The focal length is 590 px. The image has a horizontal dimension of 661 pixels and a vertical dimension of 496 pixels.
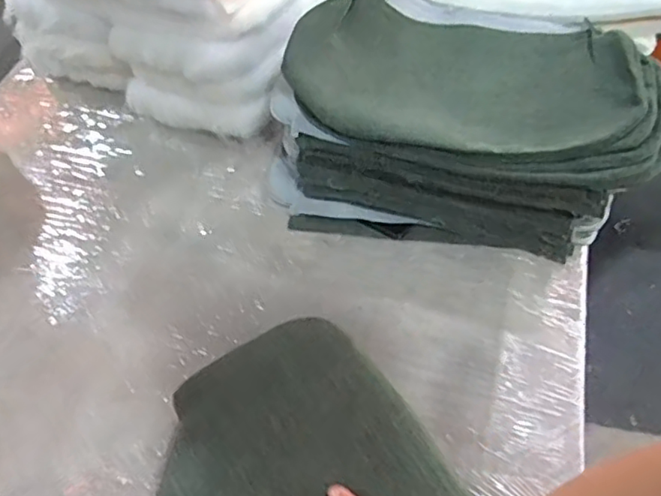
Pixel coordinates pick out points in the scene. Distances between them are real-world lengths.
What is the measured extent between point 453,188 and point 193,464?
1.413 ft

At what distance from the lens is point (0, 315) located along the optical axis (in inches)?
32.17

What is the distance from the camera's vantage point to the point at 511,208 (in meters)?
0.738

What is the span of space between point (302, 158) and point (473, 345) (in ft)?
1.103

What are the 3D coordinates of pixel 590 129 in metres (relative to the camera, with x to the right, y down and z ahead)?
(0.313, -0.143, 0.681)

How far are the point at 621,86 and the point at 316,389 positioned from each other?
20.55 inches

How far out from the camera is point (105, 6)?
853 mm

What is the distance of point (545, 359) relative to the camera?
0.705 meters

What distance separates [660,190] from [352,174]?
132.0 centimetres

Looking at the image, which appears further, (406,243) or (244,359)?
(406,243)

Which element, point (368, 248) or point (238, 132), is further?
point (238, 132)

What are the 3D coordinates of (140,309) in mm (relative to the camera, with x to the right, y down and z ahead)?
(-240, 77, 793)

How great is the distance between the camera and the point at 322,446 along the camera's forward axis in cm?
61.9

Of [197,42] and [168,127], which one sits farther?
[168,127]

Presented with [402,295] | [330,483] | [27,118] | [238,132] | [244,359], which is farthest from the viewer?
[27,118]

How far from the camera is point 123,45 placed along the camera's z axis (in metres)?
0.892

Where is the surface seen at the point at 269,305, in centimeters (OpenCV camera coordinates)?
(-7.6, 7.2, 77.9)

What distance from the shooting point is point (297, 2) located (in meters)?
0.891

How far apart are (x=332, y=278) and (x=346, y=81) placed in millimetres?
261

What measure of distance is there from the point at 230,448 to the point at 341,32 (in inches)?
21.06

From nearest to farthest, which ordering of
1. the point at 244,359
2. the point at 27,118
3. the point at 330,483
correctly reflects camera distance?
the point at 330,483, the point at 244,359, the point at 27,118

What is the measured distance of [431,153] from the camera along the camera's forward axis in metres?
0.708

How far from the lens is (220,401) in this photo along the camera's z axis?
25.69 inches
